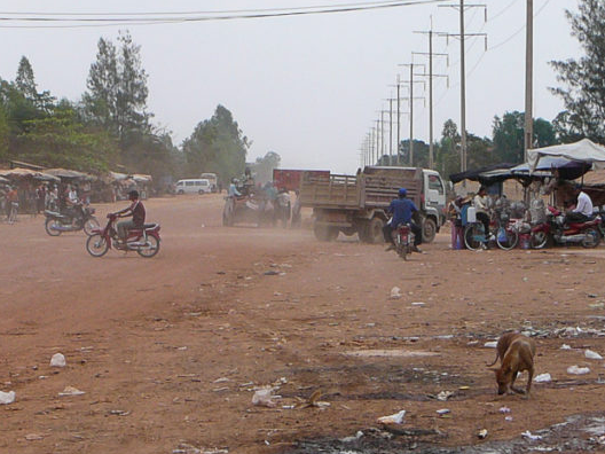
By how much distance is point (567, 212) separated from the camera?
29.9 m

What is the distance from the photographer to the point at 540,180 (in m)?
35.8

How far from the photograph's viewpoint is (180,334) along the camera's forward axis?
12135mm

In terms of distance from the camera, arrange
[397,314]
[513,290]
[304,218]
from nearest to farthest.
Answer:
[397,314], [513,290], [304,218]

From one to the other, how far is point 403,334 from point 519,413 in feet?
14.7

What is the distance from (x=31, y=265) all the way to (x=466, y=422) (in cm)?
1608

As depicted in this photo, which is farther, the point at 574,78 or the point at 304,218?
the point at 574,78

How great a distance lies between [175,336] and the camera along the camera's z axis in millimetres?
11940

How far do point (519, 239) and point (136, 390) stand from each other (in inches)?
847

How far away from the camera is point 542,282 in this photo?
18.5m

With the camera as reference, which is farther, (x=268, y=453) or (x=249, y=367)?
(x=249, y=367)

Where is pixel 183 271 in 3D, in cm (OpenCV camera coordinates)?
(-216, 80, 2113)

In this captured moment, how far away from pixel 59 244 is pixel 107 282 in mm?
11363

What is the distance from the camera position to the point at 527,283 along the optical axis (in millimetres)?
18312

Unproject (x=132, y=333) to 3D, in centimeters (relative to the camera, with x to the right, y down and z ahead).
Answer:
(-179, 112, 1228)

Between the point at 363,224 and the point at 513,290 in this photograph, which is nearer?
the point at 513,290

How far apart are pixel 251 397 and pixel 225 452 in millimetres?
1719

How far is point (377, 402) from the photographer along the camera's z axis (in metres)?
7.95

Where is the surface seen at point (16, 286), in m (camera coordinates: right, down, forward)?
(-4.34, 0.89, 17.70)

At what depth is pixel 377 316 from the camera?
13606 mm

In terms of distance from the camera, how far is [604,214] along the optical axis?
34531mm

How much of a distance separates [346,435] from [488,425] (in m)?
0.91

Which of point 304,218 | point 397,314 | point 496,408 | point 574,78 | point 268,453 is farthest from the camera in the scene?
point 574,78
